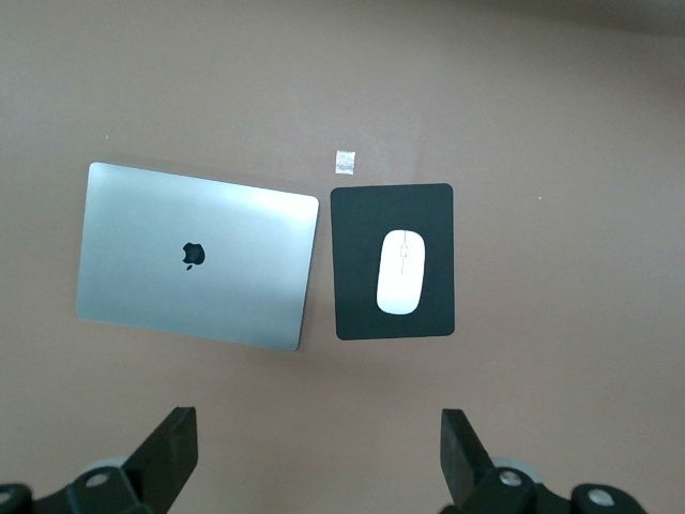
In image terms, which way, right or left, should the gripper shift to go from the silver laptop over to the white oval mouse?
right
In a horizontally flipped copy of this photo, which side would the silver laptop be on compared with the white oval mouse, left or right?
right
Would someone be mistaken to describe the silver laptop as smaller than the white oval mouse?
yes
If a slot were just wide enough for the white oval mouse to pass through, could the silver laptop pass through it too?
no
